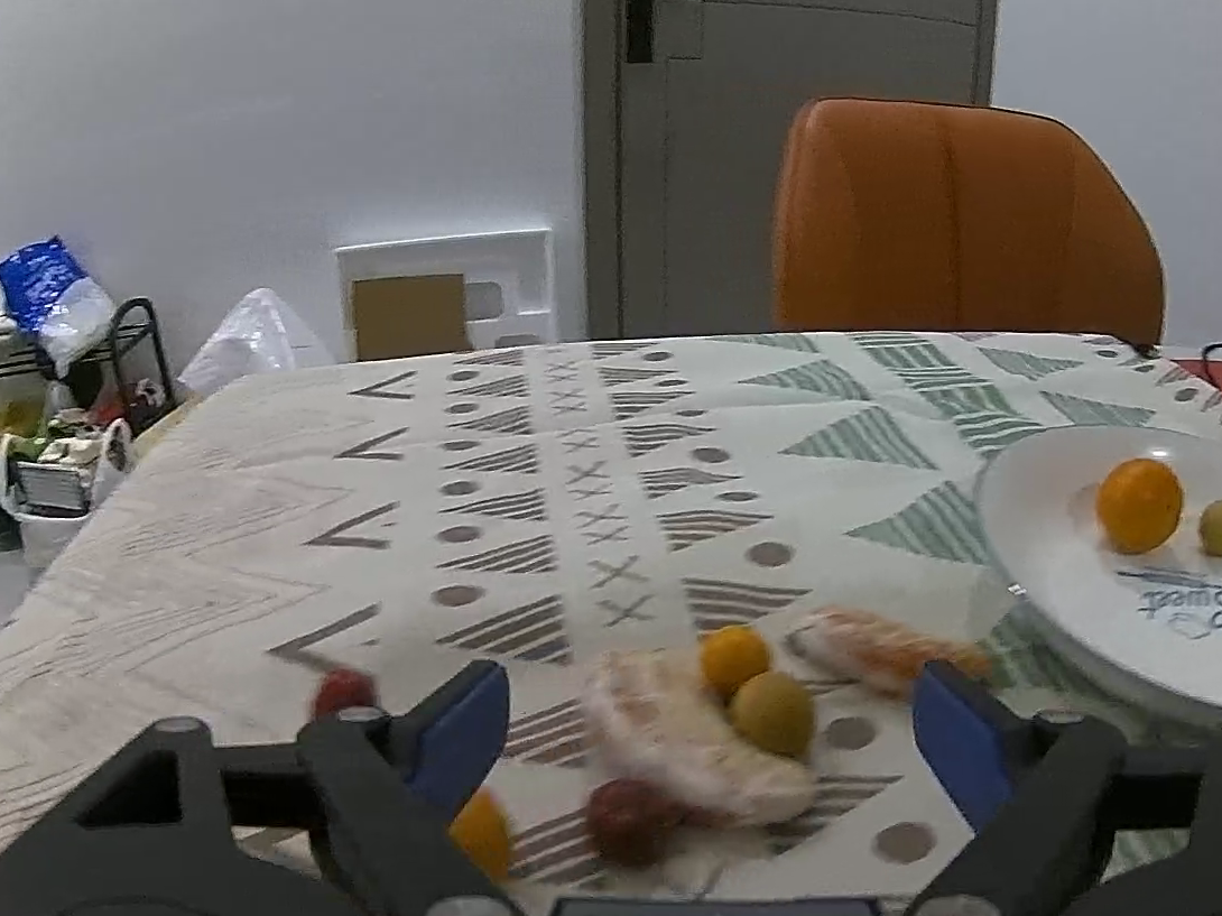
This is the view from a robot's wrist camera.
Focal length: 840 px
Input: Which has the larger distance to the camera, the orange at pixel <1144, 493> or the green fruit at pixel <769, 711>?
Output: The orange
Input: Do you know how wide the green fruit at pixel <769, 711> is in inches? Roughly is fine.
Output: 1 inch
